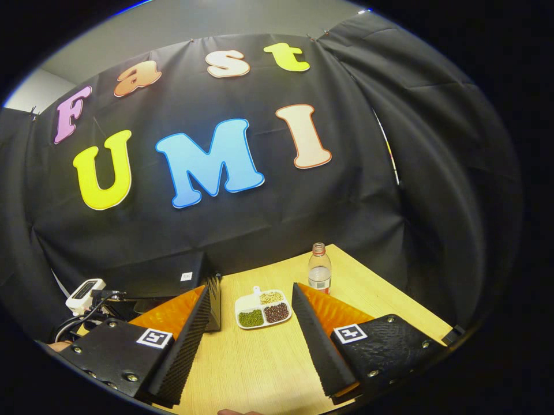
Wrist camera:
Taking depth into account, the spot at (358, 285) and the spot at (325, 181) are 47 cm apart.
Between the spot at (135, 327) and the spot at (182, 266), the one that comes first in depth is the spot at (135, 327).
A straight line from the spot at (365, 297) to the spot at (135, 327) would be 55 cm long.
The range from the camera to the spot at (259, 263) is 72 cm.
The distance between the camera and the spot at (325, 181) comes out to 74 cm.
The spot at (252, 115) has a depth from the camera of 63 cm.
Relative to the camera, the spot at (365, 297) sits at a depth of 43 cm.
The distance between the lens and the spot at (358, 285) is 50 cm.
